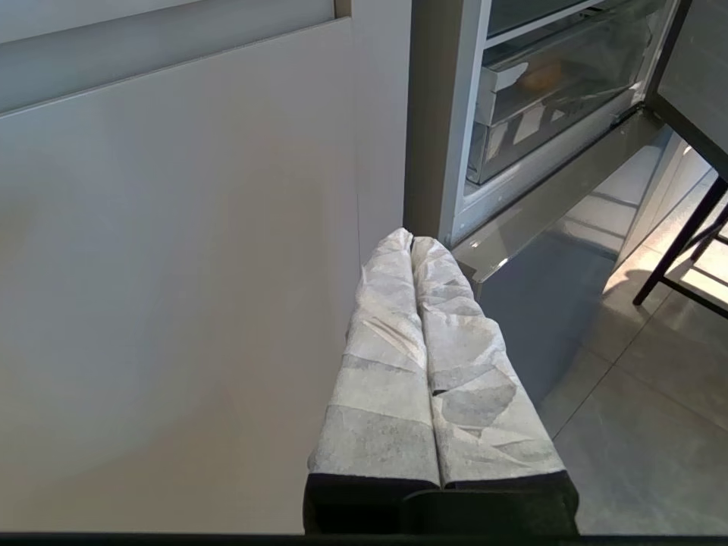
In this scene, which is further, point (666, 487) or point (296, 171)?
point (666, 487)

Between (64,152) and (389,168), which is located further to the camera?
(389,168)

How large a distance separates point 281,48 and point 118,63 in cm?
10.3

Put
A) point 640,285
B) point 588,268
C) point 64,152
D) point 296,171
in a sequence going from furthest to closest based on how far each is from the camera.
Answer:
point 640,285
point 588,268
point 296,171
point 64,152

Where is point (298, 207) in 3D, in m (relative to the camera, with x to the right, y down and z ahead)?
(-0.055, -0.054, 0.412)

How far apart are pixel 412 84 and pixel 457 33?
0.213 ft

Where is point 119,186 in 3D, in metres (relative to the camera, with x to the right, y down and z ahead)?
(-0.144, -0.051, 0.294)

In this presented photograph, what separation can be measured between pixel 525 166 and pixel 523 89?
125 millimetres

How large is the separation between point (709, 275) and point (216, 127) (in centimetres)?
184.1

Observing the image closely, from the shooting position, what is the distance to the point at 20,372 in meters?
0.304

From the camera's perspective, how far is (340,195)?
44.2 centimetres

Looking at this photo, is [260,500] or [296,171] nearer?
[296,171]

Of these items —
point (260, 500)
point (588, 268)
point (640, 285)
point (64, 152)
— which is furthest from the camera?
point (640, 285)

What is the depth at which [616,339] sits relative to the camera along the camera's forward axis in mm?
1482

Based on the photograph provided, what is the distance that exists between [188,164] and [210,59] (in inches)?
2.58

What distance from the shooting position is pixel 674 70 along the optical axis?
79.5 centimetres

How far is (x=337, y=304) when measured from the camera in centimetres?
52.2

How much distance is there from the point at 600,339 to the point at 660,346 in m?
0.167

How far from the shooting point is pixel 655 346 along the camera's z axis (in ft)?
4.799

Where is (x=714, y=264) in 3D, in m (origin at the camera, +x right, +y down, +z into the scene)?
(1.197, -0.030, 1.704)

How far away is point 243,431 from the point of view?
1.660 ft

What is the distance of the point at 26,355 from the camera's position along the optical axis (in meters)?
0.301

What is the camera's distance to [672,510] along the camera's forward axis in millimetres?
1131
